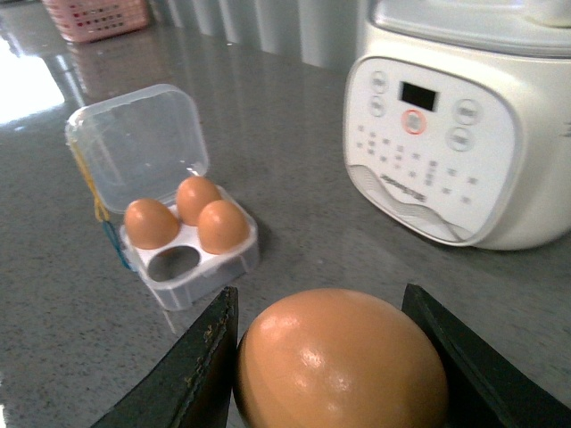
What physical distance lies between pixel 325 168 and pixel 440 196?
18.2cm

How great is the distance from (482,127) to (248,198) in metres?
0.244

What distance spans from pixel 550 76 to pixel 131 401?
234 millimetres

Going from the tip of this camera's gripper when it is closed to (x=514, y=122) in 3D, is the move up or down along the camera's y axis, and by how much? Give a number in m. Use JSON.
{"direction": "up", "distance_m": 0.076}

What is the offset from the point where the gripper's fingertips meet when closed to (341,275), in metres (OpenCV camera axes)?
(0.038, 0.026, 0.198)

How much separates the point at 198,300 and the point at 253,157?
0.746ft

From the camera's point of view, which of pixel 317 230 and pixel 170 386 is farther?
pixel 317 230

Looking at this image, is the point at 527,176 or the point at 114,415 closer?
the point at 114,415

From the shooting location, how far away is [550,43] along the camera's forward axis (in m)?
0.185

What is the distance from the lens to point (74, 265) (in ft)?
1.108

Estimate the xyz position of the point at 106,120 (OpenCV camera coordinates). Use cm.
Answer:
(-14.5, -7.9, 28.4)

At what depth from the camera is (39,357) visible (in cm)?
26.6

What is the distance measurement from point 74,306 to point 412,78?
32.0 cm

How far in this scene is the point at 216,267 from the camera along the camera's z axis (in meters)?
0.280

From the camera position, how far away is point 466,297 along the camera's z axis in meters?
0.270

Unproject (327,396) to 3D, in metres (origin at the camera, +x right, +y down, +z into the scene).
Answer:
(0.008, 0.033, 0.066)

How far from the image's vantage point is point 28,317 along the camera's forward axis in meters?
0.295

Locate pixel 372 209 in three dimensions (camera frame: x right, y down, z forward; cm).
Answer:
(8.7, -0.9, 36.0)

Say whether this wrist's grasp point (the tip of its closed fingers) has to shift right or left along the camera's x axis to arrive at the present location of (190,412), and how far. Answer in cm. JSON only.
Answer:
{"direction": "left", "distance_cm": 2.5}

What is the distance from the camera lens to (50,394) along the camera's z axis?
242 millimetres

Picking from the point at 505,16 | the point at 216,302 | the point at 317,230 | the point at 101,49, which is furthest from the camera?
the point at 101,49

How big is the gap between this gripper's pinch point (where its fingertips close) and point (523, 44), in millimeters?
189

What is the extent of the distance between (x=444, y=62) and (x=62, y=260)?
36.8 cm

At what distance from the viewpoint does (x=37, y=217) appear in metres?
0.406

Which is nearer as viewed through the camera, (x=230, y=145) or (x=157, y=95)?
(x=157, y=95)

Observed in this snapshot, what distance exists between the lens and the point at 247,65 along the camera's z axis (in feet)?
2.515

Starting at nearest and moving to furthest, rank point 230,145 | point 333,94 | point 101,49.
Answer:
point 230,145 → point 333,94 → point 101,49
